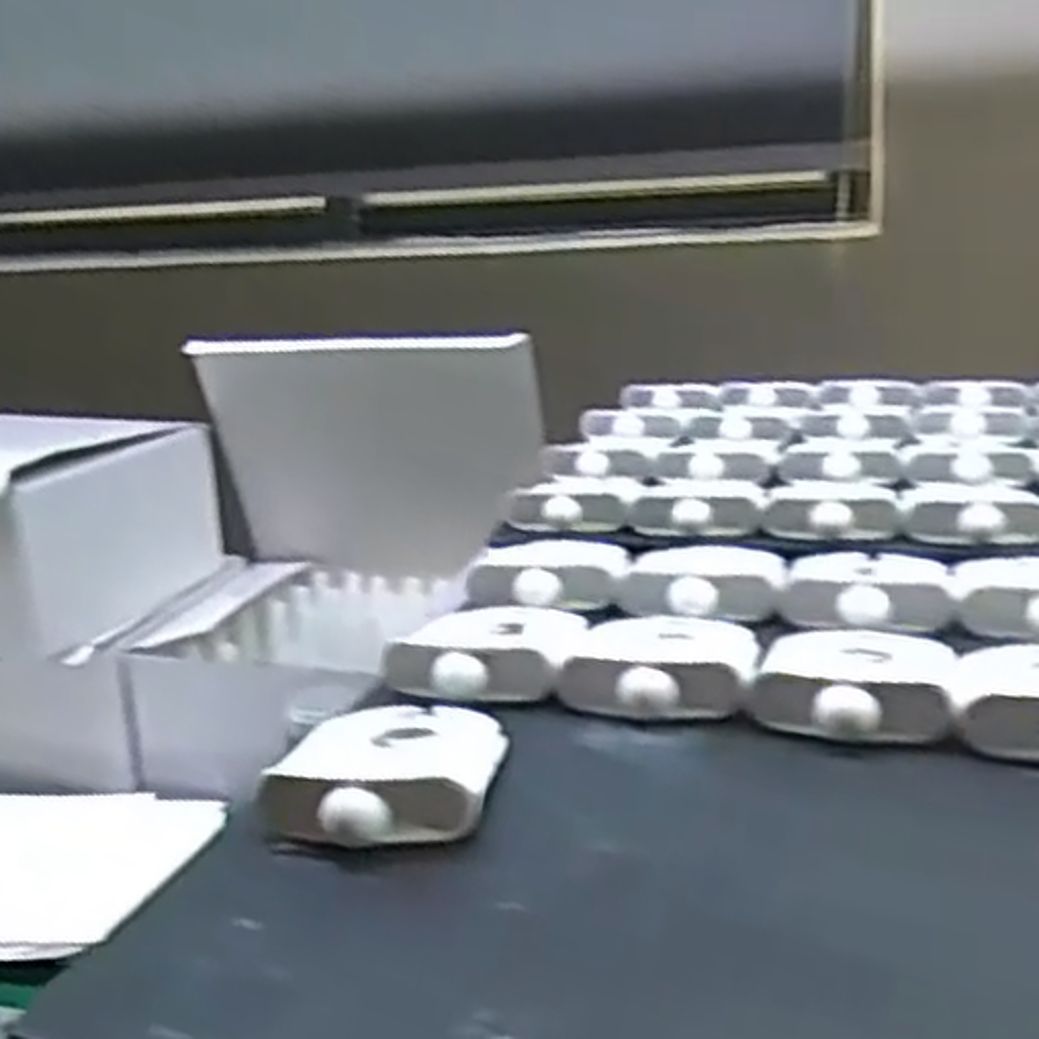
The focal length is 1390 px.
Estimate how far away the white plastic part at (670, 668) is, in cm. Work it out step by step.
Edge pixels: (559, 672), (756, 670)
Actual size ~ 6.4 cm
Apparent size = sqrt((756 - 559)**2 + (672 - 670)**2) = 197 px
Distance from the camera = focal length * actual size / apparent size = 1390 * 6.4 / 197 = 45.2 cm
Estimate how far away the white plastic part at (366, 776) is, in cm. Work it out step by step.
Edge pixels: (262, 774), (497, 774)
Actual size ~ 6.5 cm
Apparent size = 497 - 262 = 235 px
Distance from the camera = focal length * actual size / apparent size = 1390 * 6.5 / 235 = 38.4 cm
